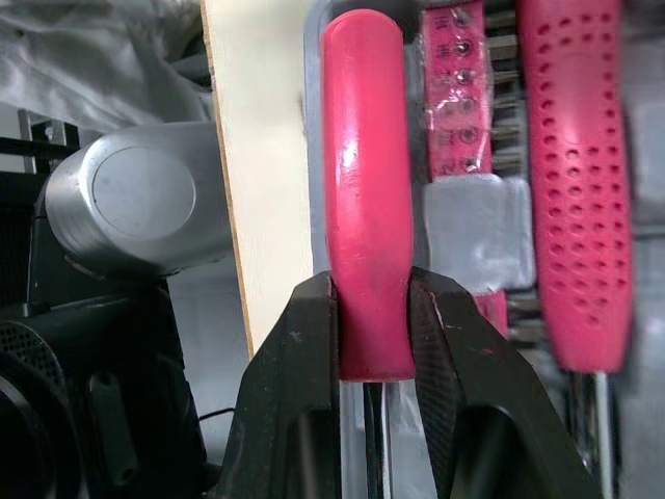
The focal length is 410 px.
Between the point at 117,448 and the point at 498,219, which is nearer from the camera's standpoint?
the point at 498,219

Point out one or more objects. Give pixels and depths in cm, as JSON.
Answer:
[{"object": "hammer", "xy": [363, 155], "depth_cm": 8.6}]

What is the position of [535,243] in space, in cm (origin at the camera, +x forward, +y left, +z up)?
(10.4, -5.2, 0.2)

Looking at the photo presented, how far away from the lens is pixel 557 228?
10.0 centimetres

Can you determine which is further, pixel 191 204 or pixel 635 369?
pixel 191 204

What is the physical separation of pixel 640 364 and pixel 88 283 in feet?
0.817

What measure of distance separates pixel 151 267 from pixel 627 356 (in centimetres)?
22.0

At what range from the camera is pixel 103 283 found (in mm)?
231

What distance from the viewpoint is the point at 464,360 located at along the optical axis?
0.062 metres

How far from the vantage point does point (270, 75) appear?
0.136 m

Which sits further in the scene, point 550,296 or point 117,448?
point 117,448

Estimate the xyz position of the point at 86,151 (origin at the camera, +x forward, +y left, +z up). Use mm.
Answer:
(212, 130, 52)

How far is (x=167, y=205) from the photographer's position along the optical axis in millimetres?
227

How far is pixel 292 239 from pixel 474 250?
5.8cm

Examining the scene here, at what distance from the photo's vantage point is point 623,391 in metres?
0.101

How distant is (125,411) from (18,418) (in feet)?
0.140

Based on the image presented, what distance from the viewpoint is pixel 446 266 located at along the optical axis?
0.106m

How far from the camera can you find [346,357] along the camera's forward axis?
8.5 cm
